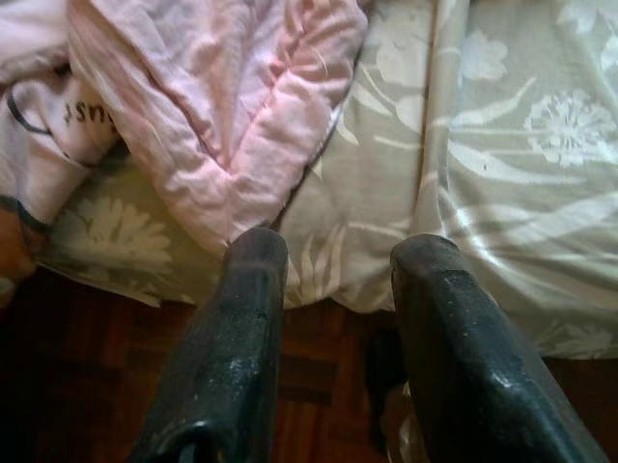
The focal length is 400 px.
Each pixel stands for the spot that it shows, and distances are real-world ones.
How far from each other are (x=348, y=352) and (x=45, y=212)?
1.707 feet

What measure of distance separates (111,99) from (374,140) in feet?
0.56

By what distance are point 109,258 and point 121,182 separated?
61mm

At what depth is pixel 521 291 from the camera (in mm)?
281

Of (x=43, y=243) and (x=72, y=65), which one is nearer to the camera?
(x=72, y=65)

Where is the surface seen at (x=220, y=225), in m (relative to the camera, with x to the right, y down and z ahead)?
(-0.060, -0.004, 0.257)

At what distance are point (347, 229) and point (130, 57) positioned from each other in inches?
6.81

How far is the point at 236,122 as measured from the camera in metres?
0.26

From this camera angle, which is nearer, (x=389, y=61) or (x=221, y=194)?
(x=221, y=194)

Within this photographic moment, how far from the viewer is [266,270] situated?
77 mm

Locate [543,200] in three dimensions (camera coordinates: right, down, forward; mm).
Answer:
(164, -22, 273)

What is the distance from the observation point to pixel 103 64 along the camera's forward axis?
22.0cm

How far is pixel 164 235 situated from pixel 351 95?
17.2cm

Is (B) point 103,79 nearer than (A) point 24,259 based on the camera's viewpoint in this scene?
Yes

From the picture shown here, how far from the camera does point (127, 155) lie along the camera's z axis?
27.8 cm

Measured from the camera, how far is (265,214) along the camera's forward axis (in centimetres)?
26.8

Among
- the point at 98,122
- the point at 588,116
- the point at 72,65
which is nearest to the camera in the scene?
the point at 72,65

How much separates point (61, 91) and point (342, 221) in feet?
0.68

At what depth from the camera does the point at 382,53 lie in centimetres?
28.9

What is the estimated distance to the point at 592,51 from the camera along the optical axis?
28.7 cm

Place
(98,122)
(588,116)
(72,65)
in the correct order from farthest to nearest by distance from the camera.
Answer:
1. (588,116)
2. (98,122)
3. (72,65)

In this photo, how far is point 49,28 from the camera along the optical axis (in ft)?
0.81

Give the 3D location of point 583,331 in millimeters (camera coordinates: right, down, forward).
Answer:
(231, 85, 327)
